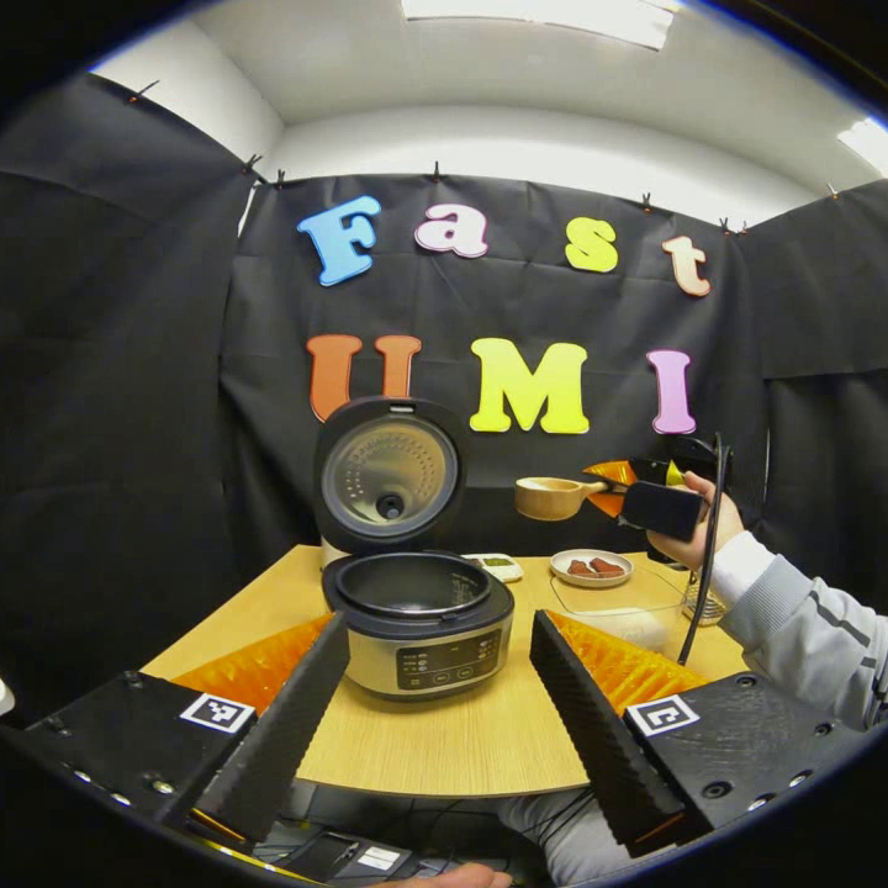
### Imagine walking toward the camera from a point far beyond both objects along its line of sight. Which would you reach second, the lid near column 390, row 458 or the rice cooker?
the rice cooker

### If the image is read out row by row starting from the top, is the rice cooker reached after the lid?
yes

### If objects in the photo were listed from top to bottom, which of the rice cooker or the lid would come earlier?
the lid

